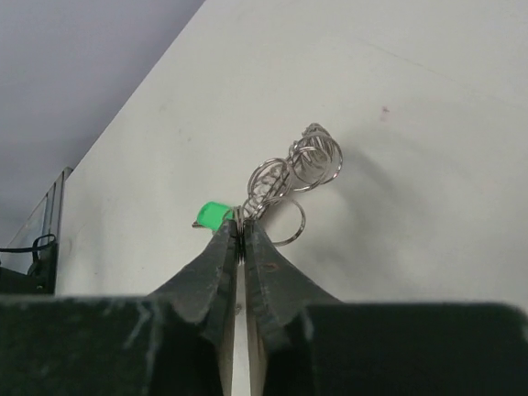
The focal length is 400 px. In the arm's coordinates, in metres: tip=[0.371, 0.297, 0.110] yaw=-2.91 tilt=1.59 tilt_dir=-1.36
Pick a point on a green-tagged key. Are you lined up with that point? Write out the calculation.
Green-tagged key: at (208, 217)
Spot straight below the gripper: (372, 302)
Error right in the picture ≈ -0.117 m
Error up in the picture ≈ 0.105 m
Picture right, in the arm's axes = (cos(yaw), sin(yaw)) = (cos(-2.91), sin(-2.91)) = (-0.973, -0.230)
Picture up, in the arm's axes = (-sin(yaw), cos(yaw)) = (0.230, -0.973)
Move = error right · picture right + error up · picture up = -0.117 · (-0.973, -0.230) + 0.105 · (0.230, -0.973) = (0.138, -0.075) m
New position = tip + move = (0.371, 0.297) + (0.138, -0.075) = (0.509, 0.222) m
Distance to move = √(0.138² + (-0.075)²) = 0.157 m
Lined up (within 0.02 m)? 0.157 ≥ 0.02, so no
